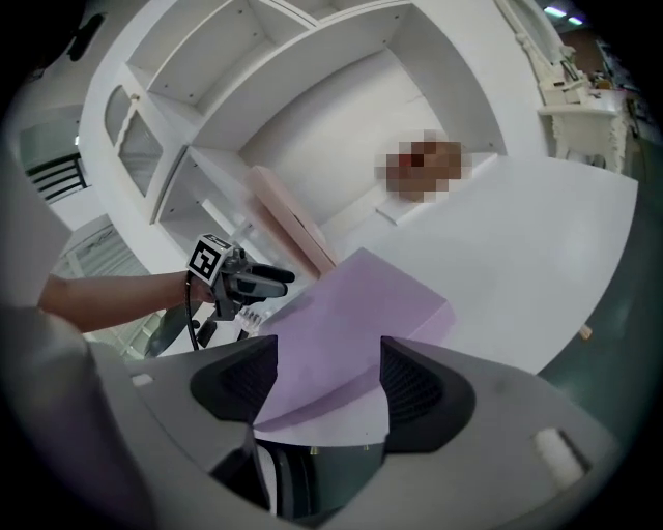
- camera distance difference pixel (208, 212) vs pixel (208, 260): 0.318 metres.
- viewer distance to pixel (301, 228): 0.355 metres.
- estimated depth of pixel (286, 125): 0.447 metres.
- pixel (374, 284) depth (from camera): 0.231 metres.
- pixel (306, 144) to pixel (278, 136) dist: 0.111 metres.
